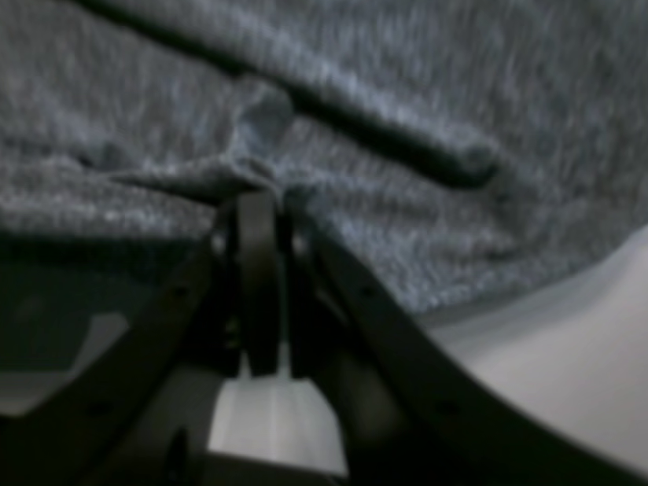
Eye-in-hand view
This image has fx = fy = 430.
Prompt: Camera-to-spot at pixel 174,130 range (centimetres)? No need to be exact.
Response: 14 centimetres

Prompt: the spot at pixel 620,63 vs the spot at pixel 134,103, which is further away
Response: The spot at pixel 620,63

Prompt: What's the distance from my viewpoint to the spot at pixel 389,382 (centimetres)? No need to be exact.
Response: 6 centimetres

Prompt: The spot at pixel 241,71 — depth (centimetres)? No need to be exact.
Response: 15 centimetres

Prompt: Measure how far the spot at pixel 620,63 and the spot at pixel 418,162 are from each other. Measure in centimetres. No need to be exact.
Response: 13 centimetres

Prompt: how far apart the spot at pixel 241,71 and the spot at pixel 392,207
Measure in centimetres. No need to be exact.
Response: 7 centimetres

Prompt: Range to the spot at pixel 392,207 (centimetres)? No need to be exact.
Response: 16 centimetres

